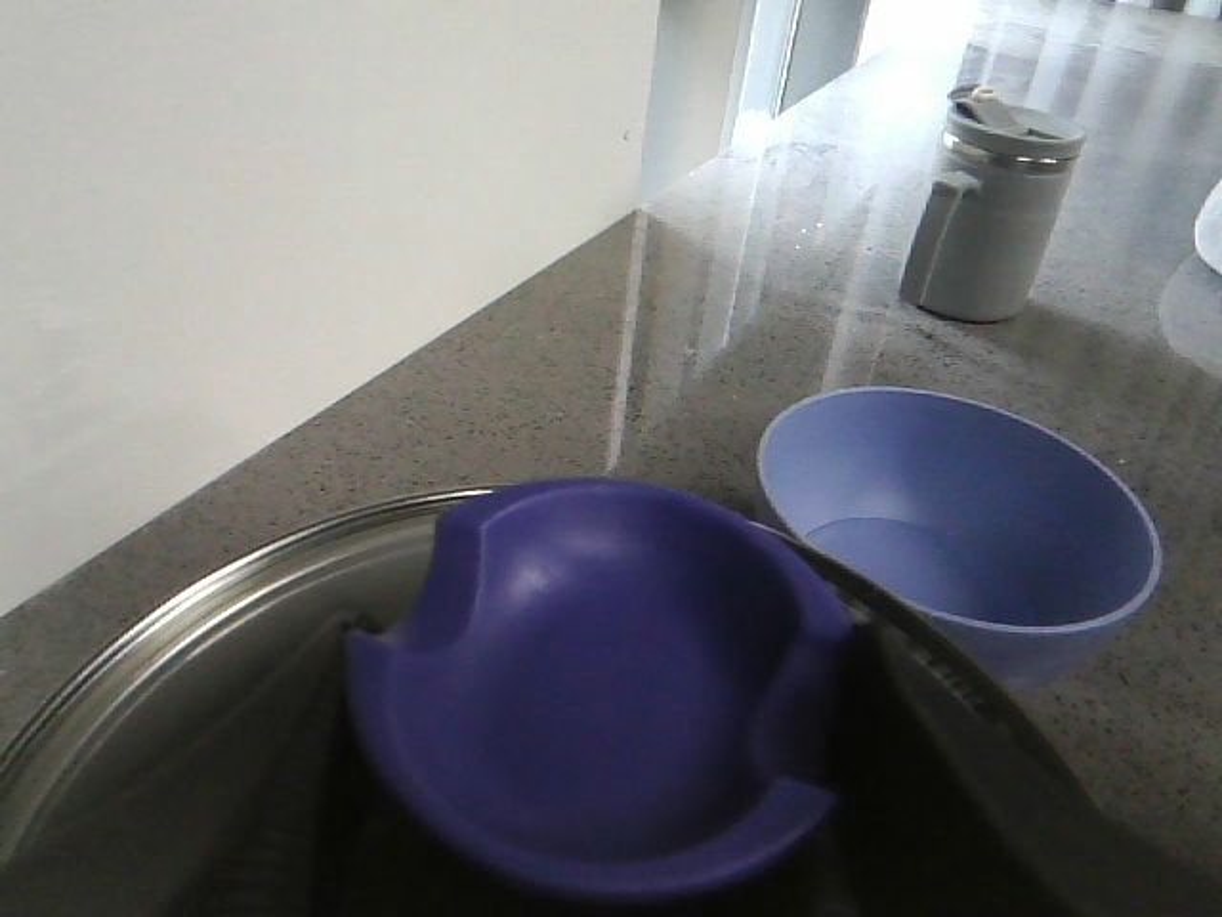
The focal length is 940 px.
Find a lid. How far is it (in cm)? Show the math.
Position in the image: (1012, 130)
Edges: (952, 103), (1074, 156)
Size in the image = √((1074 - 952)² + (156 - 103)²) = 133 px
Actual size ≈ 8.4 cm
Depth = focal length × actual size / size in the image = 940 × 8.4 / 133 = 59.4 cm
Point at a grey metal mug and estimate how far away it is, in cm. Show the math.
Position in the image: (993, 201)
Edges: (964, 321), (1019, 104)
Size in the image = √((1019 - 964)² + (321 - 104)²) = 224 px
Actual size ≈ 14.4 cm
Depth = focal length × actual size / size in the image = 940 × 14.4 / 224 = 60.4 cm
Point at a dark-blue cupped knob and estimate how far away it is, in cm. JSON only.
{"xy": [594, 669], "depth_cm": 11.5}
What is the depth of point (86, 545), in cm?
37.1
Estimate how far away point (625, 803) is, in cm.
10.0
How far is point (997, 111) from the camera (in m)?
0.607
